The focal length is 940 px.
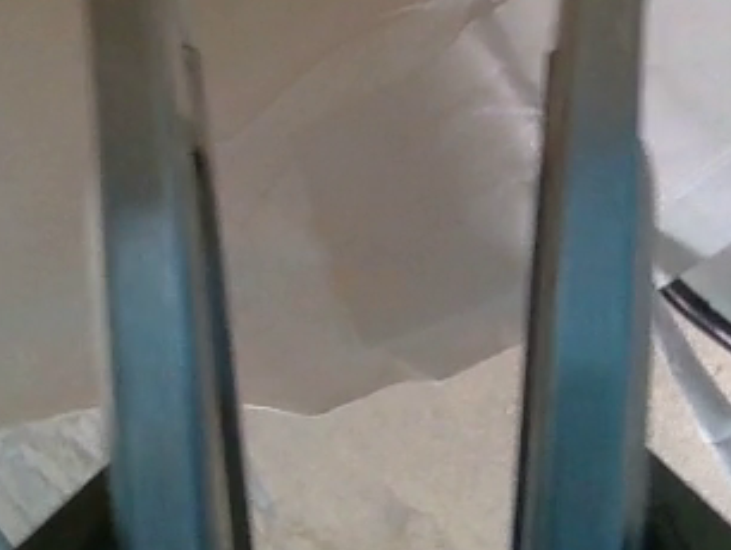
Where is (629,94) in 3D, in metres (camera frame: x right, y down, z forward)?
(0.020, -0.014, 0.070)

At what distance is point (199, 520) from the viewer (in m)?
0.071

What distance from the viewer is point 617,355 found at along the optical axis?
69 millimetres

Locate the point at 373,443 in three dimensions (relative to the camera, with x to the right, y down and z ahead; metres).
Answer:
(0.002, 0.045, 0.258)

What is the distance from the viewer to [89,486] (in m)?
0.082

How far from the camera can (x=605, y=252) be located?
0.226ft

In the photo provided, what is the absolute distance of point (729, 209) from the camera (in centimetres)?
15.1

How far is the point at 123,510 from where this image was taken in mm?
71

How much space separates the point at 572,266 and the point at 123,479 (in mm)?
37

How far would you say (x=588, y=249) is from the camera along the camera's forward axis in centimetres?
6.9

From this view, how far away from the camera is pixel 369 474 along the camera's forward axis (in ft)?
0.865

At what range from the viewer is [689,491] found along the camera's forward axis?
80mm

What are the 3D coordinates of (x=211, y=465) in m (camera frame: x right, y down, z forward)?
(-0.011, 0.014, 0.072)

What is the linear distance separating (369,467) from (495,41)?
0.135 metres
